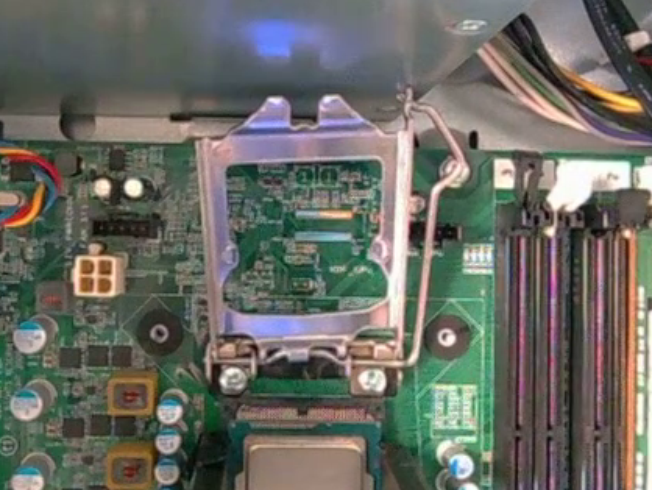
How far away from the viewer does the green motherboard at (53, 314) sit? 15.5 centimeters
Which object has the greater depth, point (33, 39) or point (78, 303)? Point (78, 303)
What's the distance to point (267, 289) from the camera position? 16.2 centimeters
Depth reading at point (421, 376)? 16.7 centimeters
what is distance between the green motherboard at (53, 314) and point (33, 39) 7.9 centimeters
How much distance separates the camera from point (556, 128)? 18.0 centimeters
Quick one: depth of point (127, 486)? 15.0 centimeters
